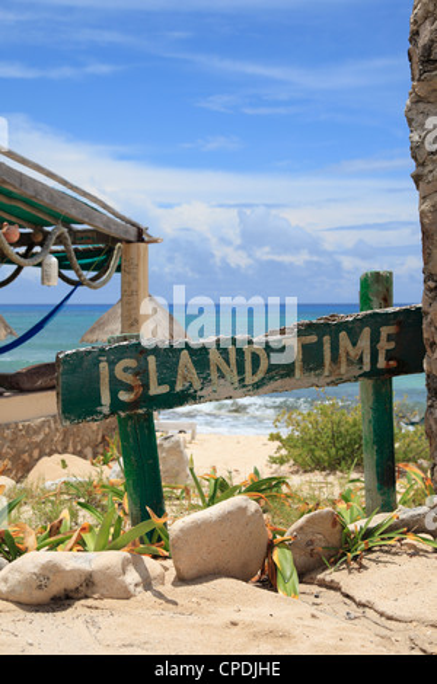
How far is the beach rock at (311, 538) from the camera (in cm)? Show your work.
Edges: (290, 549), (342, 527)
Actual size ≈ 28.5 cm
Apparent size = √((342 - 290)² + (549 - 527)²) = 56 px
Focal length ≈ 660 px
Depth = focal length · actual size / apparent size = 660 · 28.5 / 56 = 335.9 cm
